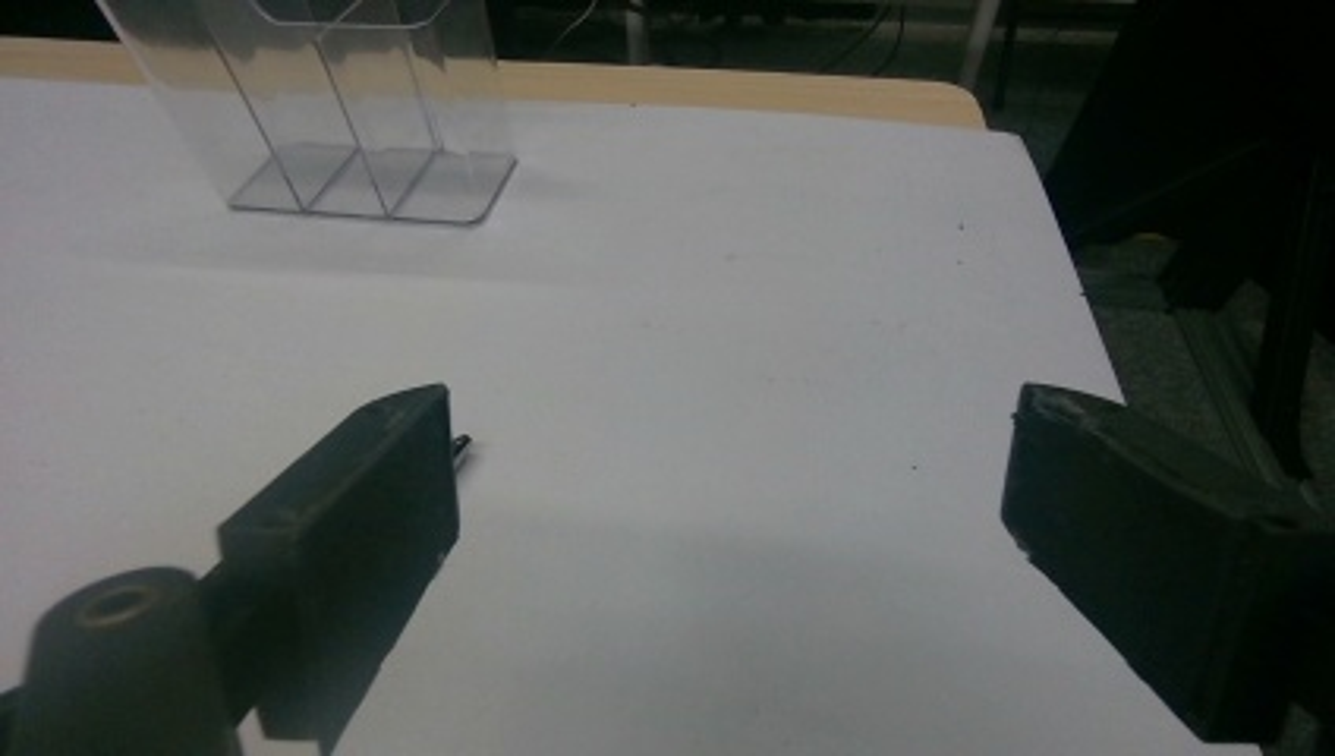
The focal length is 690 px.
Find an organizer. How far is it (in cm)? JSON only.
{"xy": [332, 96], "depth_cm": 26.2}
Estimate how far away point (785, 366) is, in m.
0.241
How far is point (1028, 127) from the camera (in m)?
1.443
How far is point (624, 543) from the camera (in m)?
0.197
